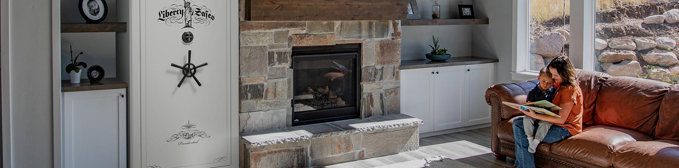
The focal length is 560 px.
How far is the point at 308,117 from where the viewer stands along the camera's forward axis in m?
4.89

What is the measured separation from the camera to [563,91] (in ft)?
12.7

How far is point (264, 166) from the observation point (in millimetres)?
4320

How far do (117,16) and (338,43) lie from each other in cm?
178

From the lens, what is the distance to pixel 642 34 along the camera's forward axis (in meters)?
4.71

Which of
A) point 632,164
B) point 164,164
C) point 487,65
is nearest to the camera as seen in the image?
point 632,164

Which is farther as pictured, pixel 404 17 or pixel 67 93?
pixel 404 17

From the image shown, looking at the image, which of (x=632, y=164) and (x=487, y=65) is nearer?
(x=632, y=164)

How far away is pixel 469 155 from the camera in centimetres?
490

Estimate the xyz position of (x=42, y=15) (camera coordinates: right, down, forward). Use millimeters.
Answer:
(-1836, -427, 3482)

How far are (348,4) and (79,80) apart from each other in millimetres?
2164

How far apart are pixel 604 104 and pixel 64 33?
408 cm

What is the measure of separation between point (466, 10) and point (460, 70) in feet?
2.41

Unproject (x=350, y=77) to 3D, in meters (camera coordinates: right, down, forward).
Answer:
(0.10, -0.06, 5.10)

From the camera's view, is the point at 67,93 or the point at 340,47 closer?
the point at 67,93

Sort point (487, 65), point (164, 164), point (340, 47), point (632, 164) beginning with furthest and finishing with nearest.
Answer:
point (487, 65)
point (340, 47)
point (164, 164)
point (632, 164)

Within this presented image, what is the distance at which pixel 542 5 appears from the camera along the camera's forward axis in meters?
5.50

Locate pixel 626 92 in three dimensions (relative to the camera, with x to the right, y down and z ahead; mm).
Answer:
(2133, 63, 4180)

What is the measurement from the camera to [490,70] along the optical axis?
6000 mm

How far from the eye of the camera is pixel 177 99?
411cm

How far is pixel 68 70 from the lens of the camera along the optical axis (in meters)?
3.93

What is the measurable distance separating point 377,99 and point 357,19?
2.59 feet

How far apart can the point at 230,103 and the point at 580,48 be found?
3.12 meters
